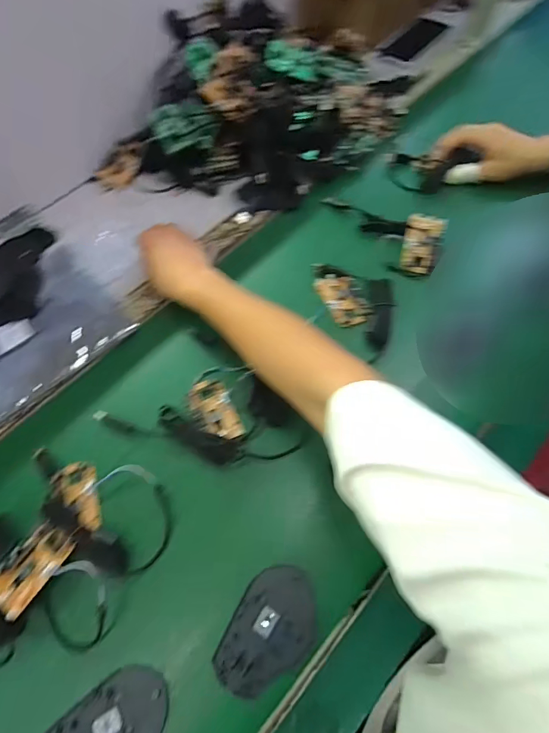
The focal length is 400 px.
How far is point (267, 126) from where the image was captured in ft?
2.09

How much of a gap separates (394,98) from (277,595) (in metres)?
0.83

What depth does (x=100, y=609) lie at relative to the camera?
1.193 ft

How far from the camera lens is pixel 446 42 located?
82.5cm

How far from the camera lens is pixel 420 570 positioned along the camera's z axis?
0.722 ft

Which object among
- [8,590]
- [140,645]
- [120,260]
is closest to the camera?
[8,590]

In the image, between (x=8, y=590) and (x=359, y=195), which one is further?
(x=359, y=195)

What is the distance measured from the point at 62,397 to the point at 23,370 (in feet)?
0.23

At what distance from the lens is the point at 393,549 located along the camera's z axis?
23.6 centimetres

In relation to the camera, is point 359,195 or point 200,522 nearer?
point 200,522

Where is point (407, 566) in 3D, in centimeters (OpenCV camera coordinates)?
(7.5, 11.3, 22.6)

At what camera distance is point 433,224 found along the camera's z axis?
558 mm

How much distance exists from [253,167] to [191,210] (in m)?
0.12

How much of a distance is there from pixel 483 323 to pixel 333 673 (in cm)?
41.7

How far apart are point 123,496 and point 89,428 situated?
0.09 metres

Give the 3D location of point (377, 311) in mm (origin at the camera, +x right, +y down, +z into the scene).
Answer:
(134, -71, 517)

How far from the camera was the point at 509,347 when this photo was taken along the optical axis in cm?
48.2

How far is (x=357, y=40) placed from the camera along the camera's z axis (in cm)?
68.3

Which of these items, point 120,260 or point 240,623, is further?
point 120,260

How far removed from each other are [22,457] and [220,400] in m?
0.23

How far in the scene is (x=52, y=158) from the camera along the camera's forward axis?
2.476 feet

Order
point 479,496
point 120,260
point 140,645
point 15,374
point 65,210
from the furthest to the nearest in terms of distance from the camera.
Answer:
point 65,210 > point 120,260 > point 15,374 > point 140,645 > point 479,496

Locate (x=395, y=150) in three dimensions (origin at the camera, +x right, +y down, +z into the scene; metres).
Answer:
(0.197, -0.352, 0.651)
